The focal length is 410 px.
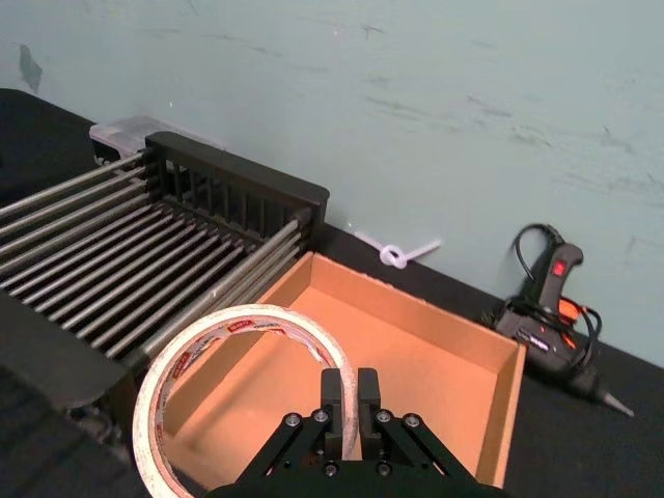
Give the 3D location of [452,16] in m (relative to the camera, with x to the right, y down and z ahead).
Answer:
(0.095, -0.192, 0.324)

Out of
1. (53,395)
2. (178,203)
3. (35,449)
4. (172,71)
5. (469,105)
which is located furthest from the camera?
(172,71)

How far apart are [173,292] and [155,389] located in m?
0.209

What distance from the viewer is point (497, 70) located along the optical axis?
326mm

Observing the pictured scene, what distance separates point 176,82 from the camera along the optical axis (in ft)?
1.736

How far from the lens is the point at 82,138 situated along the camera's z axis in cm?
61.0

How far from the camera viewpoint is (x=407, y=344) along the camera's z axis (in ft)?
1.178

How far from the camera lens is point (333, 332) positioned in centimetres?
36.1

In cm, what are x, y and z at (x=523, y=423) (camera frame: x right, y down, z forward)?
(14.5, 12.9, 31.1)

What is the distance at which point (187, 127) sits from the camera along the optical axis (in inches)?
21.96

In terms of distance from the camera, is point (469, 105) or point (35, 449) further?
point (469, 105)

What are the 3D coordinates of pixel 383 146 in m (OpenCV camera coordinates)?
(0.049, -0.110, 0.413)

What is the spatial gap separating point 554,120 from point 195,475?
360mm

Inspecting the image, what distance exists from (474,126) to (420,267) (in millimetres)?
162

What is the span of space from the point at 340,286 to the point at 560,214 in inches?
8.02

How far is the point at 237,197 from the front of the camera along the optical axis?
0.441m

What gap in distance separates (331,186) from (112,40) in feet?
1.250

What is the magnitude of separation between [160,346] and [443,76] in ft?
1.006

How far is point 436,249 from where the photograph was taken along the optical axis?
438 mm

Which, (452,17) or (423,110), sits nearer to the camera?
(452,17)

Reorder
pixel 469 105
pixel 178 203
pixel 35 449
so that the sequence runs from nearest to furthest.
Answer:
pixel 35 449, pixel 469 105, pixel 178 203

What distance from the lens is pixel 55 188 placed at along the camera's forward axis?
353mm

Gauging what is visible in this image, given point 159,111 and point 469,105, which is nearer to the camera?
point 469,105
